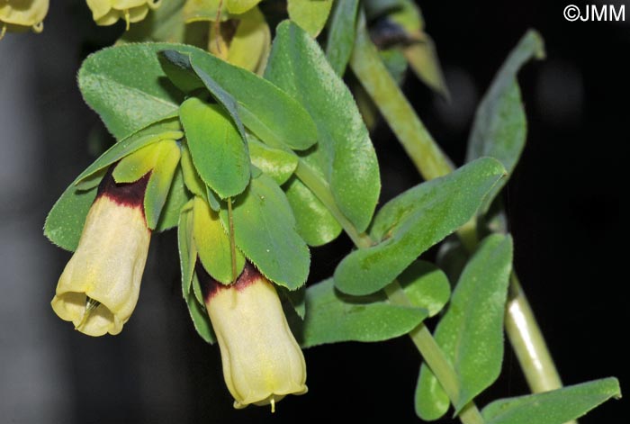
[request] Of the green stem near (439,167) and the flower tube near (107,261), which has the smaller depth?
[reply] Should be the flower tube.
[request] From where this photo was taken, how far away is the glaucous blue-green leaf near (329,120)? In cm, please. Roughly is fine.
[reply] Looks like 18 cm.
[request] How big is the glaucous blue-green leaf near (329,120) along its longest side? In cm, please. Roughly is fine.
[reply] Best guess, 3 cm.
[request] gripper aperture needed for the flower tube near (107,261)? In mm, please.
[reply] Probably around 9 mm.
